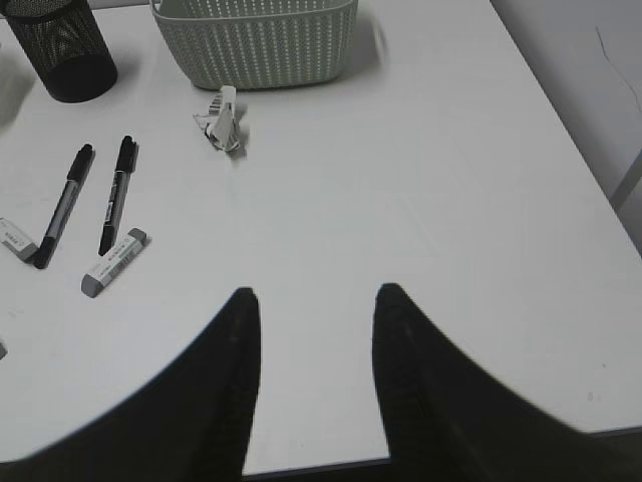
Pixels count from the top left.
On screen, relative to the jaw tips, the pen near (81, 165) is higher.
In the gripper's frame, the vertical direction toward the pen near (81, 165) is down.
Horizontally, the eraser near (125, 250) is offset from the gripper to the left.
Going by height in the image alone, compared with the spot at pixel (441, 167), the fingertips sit lower.
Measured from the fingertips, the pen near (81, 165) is 404 mm away.
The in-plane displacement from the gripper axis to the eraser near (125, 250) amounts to 149 mm to the left and 110 mm down.
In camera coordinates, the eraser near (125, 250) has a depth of 394 mm.
